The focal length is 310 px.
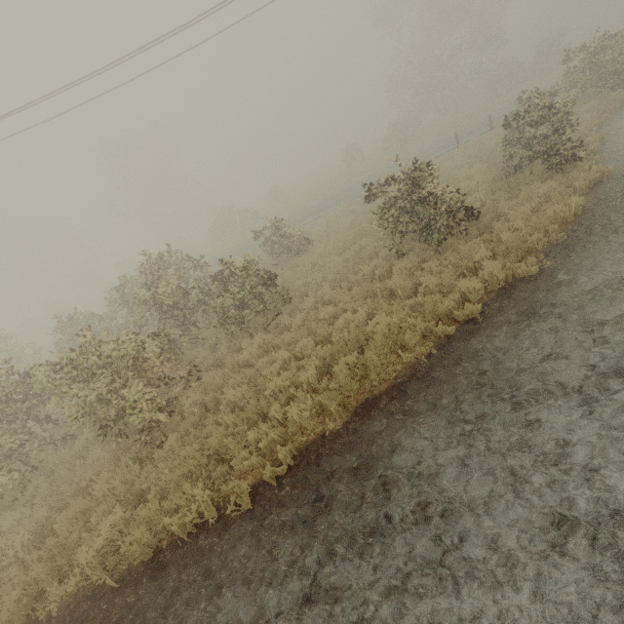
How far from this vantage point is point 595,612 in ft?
9.31

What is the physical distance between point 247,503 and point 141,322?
25.3 feet

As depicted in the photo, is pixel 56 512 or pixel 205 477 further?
pixel 56 512

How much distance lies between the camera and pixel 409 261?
378 inches

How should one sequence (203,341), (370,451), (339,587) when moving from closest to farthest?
(339,587), (370,451), (203,341)

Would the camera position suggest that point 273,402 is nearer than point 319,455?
No

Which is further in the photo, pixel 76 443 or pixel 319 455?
pixel 76 443

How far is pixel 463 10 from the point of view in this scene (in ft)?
95.6

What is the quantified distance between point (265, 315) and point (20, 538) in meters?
7.93

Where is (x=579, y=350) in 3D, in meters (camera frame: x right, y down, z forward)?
(4.32, 0.62, 5.04)

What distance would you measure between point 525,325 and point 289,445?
497cm

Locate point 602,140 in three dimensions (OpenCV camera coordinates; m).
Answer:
(10.47, -6.18, 11.27)

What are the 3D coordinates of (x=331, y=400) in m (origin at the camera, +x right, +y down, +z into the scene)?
(0.37, 1.70, 6.02)

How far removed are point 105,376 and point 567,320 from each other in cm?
999

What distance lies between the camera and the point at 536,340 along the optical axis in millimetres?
5543

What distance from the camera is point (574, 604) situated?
2.93 metres

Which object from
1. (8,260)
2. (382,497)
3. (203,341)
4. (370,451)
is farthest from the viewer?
(8,260)

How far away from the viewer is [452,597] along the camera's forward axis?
3314mm

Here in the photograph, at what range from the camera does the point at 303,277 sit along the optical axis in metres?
12.7

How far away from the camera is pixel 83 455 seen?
862 centimetres

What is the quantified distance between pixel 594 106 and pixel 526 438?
18.6 metres
